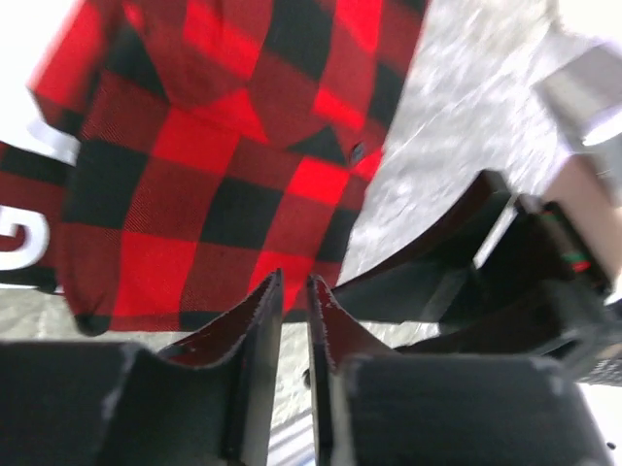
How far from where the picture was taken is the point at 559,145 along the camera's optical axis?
1.773 feet

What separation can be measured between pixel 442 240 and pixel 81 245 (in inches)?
6.42

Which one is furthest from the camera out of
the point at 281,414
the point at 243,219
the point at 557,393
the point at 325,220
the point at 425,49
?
the point at 281,414

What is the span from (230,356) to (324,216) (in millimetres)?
183

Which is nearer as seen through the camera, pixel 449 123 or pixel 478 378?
pixel 478 378

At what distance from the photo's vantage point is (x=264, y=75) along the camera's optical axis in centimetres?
19.0

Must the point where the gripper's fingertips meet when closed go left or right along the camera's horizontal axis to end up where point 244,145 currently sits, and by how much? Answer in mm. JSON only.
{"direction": "left", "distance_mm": 28}

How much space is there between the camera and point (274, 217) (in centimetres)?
22.9

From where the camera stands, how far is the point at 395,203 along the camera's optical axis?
345 millimetres

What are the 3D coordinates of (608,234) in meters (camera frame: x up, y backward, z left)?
(0.000, -0.130, -0.104)

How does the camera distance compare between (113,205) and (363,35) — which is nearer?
(113,205)

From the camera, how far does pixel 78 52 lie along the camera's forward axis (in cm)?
14.3

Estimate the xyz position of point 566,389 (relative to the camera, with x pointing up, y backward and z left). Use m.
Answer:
(-0.013, -0.032, -0.022)

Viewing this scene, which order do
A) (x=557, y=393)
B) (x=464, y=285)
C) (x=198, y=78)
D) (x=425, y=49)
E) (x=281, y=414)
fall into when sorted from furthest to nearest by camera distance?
1. (x=281, y=414)
2. (x=425, y=49)
3. (x=464, y=285)
4. (x=198, y=78)
5. (x=557, y=393)

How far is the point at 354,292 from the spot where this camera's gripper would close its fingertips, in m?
0.060

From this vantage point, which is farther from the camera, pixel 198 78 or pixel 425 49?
pixel 425 49

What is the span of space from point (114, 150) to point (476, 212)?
159 millimetres

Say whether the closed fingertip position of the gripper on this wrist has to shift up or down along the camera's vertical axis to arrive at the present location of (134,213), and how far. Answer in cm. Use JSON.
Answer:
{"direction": "up", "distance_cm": 2.8}

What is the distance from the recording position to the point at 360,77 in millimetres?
229

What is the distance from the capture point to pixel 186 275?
0.207 meters

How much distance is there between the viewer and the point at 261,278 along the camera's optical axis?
24.0 cm

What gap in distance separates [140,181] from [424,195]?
0.273m

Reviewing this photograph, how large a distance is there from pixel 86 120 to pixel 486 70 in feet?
1.170

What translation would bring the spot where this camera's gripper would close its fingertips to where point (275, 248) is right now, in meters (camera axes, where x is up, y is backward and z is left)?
(0.010, -0.089, 0.015)

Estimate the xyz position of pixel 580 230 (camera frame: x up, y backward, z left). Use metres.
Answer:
(0.002, -0.139, -0.100)

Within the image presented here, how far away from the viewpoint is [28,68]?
13.8cm

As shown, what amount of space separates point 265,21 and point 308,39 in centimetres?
2.7
